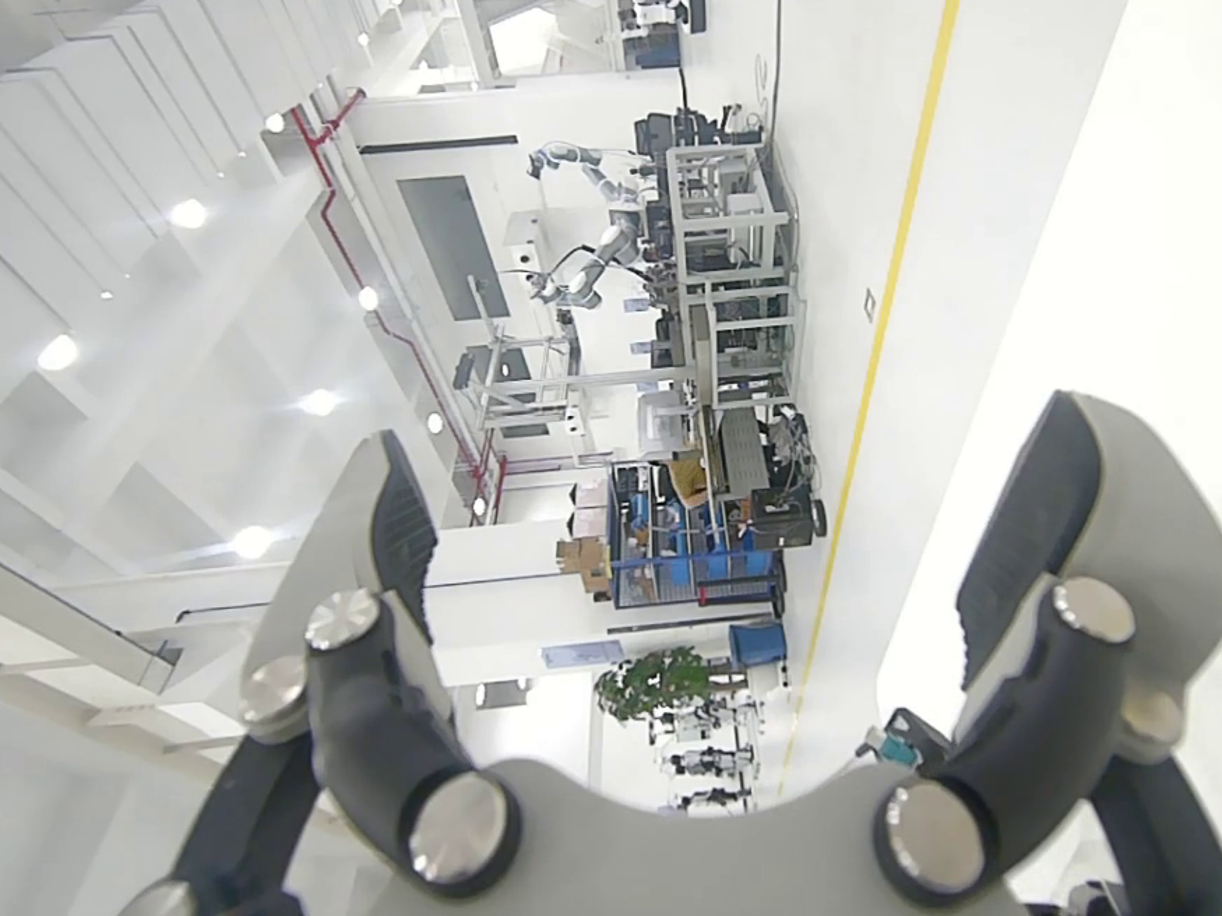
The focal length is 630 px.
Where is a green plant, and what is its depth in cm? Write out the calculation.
Position in the image: (671, 676)
Opposite edges: (599, 701), (707, 664)
Apparent size = sqrt((707 - 599)**2 + (701 - 664)**2) = 114 px
Actual size ~ 105.6 cm
Distance = focal length * actual size / apparent size = 630 * 105.6 / 114 = 583.6 cm
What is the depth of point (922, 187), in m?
2.208
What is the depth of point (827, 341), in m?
3.614
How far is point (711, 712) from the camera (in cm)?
627.2
